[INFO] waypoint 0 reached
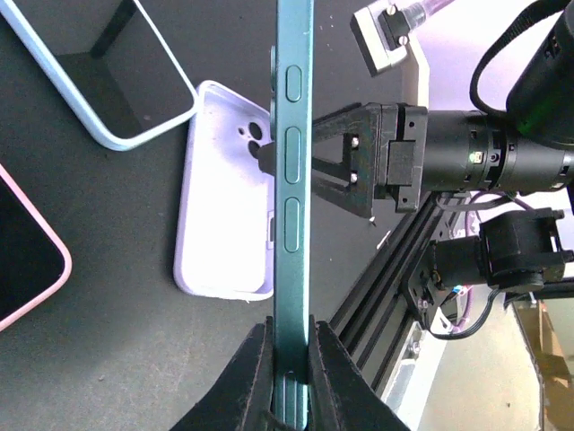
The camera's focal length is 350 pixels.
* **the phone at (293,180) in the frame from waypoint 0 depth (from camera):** 0.078m
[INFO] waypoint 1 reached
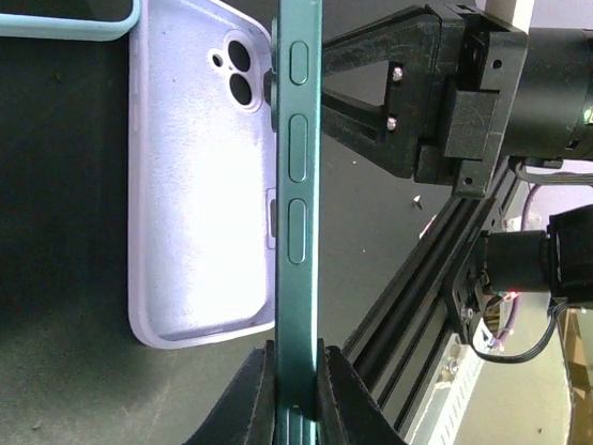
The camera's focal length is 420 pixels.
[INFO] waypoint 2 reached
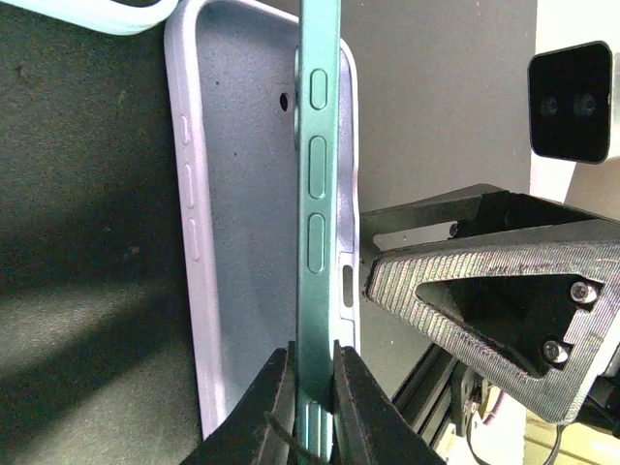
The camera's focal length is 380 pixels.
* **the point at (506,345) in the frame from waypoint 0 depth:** 0.672m
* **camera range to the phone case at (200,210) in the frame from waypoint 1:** 0.182m
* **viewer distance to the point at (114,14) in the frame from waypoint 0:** 0.208m
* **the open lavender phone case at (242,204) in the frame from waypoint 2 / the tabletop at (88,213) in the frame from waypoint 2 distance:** 0.046m
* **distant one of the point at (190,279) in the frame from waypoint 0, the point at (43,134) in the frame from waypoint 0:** the point at (190,279) in the frame from waypoint 0
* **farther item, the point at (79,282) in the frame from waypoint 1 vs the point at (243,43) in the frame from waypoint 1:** the point at (243,43) in the frame from waypoint 1
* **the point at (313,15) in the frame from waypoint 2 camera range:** 0.078m
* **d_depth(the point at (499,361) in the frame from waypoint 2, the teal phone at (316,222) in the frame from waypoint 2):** 0.040m
